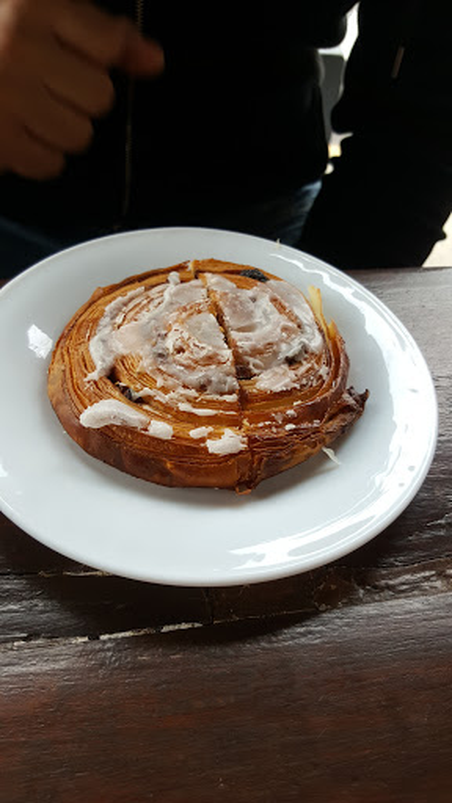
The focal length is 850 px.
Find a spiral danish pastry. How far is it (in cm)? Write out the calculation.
Pixel: (203, 375)
Endpoints: (49, 372), (366, 391)
Span in pixels = sqrt((366 - 49)^2 + (391 - 372)^2) = 318 px
Actual span ≈ 13.8 cm
Depth = focal length * actual span / span in pixels = 850 * 13.8 / 318 = 36.9 cm
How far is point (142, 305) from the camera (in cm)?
39.4
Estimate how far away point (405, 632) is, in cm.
32.2
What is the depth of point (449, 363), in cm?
42.9
